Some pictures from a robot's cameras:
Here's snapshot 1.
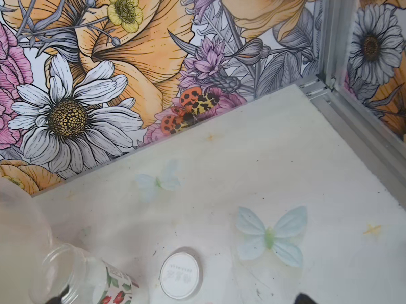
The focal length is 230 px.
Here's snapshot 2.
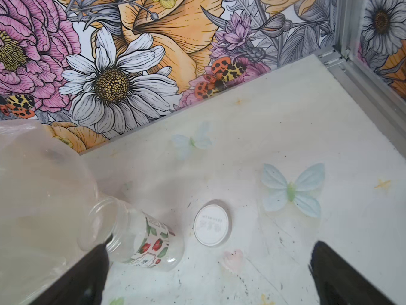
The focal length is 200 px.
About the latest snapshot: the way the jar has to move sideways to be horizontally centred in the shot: right.
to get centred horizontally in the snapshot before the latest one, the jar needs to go right.
